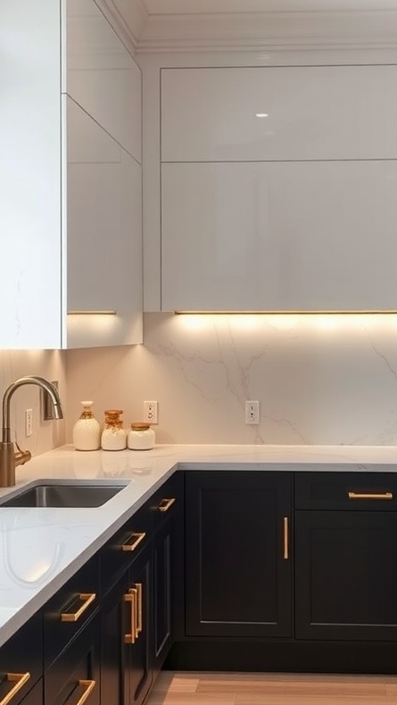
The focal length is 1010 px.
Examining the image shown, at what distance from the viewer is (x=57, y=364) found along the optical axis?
4.37m

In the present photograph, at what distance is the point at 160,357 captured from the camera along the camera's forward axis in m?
4.51

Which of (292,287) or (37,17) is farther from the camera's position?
(292,287)

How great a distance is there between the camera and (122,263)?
3.91 m

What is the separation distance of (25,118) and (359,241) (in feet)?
5.50

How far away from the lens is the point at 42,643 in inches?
79.3

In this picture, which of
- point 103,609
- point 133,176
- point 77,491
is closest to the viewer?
point 103,609

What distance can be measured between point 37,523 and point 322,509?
1.58 metres

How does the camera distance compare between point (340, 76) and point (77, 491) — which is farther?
point (340, 76)

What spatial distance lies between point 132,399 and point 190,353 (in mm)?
334

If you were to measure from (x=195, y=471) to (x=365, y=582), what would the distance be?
791 mm

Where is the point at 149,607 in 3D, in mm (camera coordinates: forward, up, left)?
(3367, -856, 165)

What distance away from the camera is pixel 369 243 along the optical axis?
4.19 metres

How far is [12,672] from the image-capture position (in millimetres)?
1810

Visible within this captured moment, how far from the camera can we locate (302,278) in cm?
422

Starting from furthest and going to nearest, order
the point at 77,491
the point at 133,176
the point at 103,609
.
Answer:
1. the point at 133,176
2. the point at 77,491
3. the point at 103,609

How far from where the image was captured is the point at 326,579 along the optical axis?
3929mm

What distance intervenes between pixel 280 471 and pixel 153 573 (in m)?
0.74

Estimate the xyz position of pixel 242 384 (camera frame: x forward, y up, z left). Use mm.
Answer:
(4472, -142, -193)

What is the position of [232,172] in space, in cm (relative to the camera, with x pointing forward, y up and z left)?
(425, 75, -14)

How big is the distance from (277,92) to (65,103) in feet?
4.79

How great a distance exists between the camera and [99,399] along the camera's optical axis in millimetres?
4535

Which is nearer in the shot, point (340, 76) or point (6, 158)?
point (6, 158)
